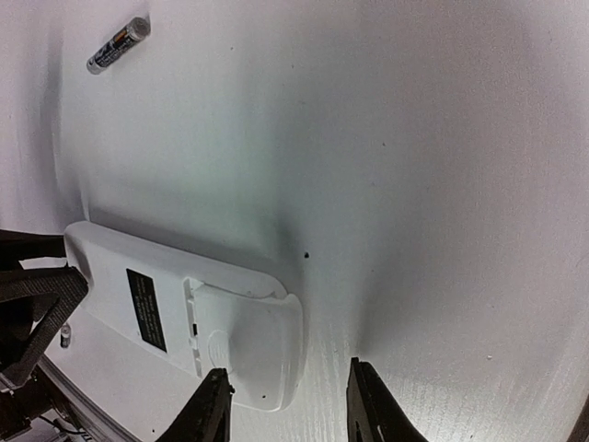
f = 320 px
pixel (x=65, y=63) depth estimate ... 14.8 cm
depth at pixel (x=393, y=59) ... 7.2 cm
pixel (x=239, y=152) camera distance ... 10.1 cm
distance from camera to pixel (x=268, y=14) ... 8.4 cm
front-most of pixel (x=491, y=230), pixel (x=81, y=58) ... pixel (x=491, y=230)
